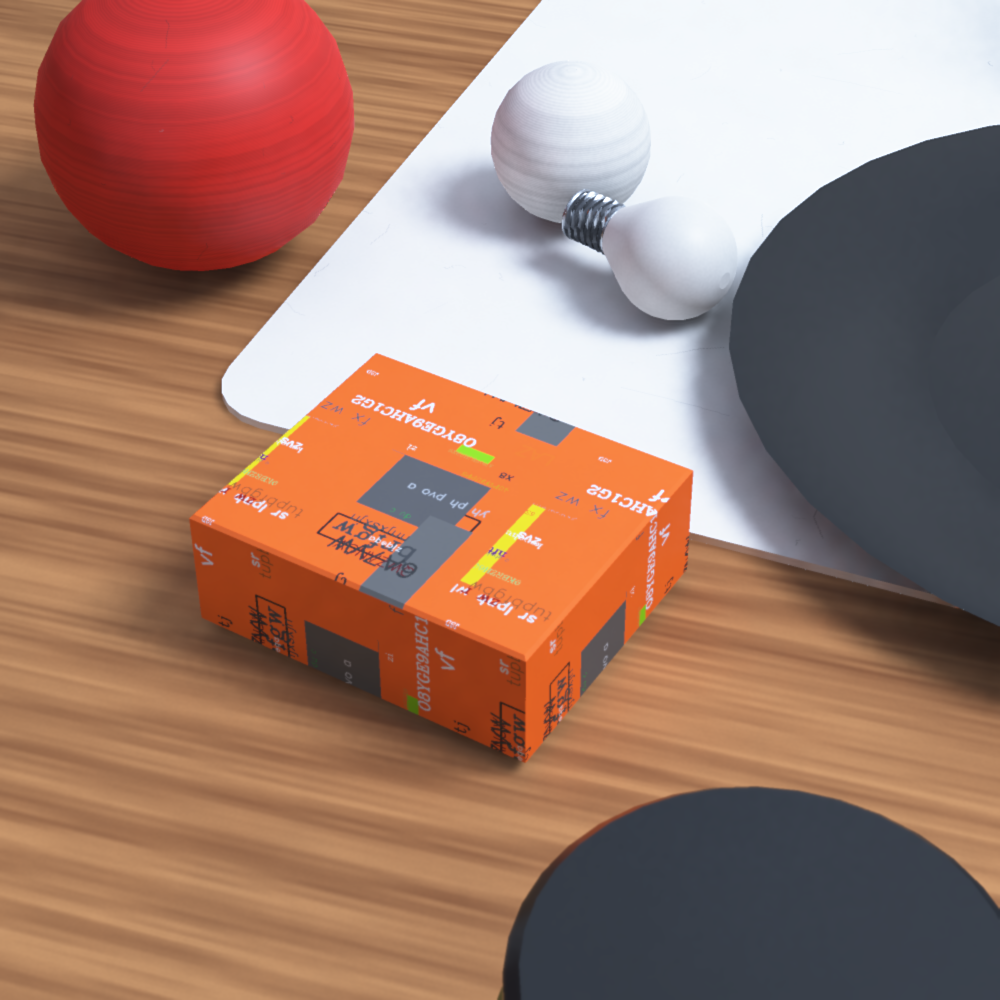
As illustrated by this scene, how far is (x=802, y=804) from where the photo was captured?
279mm

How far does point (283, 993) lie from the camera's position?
39.3 cm

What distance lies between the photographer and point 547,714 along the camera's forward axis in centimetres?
43.3

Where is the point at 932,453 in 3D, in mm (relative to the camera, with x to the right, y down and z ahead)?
(99, -11, 498)

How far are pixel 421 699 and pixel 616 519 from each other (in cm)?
5.4

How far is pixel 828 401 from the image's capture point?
505mm

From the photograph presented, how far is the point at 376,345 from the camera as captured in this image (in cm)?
54.3

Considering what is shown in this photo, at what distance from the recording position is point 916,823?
423 millimetres

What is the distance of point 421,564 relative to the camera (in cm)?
43.5

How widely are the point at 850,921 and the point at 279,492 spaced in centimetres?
21.5

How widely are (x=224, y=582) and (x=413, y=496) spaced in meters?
0.04

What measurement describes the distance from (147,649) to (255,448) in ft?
0.23

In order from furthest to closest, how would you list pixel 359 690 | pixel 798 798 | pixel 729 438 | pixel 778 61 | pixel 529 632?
pixel 778 61
pixel 729 438
pixel 359 690
pixel 529 632
pixel 798 798

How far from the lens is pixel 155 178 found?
1.716 feet

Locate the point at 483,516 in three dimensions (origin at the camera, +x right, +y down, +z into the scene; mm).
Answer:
(-3, 3, 446)

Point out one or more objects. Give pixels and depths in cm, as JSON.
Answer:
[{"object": "box", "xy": [445, 551], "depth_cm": 43.8}, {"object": "bulb", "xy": [659, 250], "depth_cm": 53.0}]

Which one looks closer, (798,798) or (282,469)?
(798,798)

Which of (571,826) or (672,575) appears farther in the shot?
(672,575)
